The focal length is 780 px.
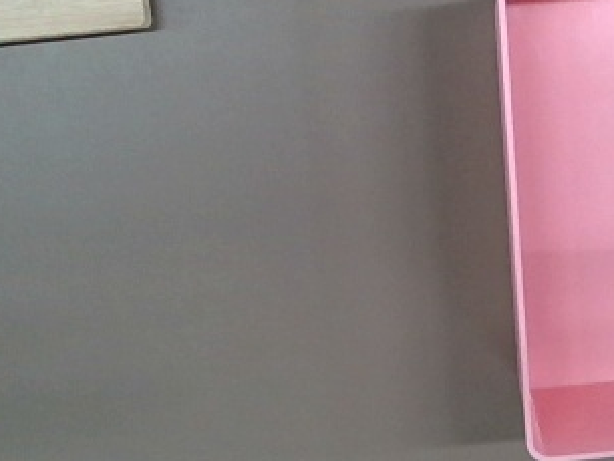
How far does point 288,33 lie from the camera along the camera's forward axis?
0.566 metres

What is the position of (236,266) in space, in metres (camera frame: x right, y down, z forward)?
(-0.051, 0.027, 0.604)

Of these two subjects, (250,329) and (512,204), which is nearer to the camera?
(512,204)

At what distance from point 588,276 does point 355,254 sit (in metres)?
0.178

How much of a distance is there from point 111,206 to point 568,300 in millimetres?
351

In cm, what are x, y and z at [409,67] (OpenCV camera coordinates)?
(7.5, -11.9, 55.9)

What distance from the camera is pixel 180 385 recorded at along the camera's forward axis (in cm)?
62.8

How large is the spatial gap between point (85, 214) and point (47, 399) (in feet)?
0.496

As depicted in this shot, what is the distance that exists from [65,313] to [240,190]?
0.166 m

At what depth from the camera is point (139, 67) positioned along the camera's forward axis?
0.584 metres

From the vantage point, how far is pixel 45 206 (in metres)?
0.613

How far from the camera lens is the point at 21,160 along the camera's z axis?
1.997 ft

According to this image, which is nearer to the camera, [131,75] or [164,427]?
[131,75]

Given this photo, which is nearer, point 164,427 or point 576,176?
point 576,176

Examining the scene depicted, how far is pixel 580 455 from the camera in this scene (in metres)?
0.489

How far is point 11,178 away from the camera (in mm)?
612

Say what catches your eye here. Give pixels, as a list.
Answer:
- bin (520,222)

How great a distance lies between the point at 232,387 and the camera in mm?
623
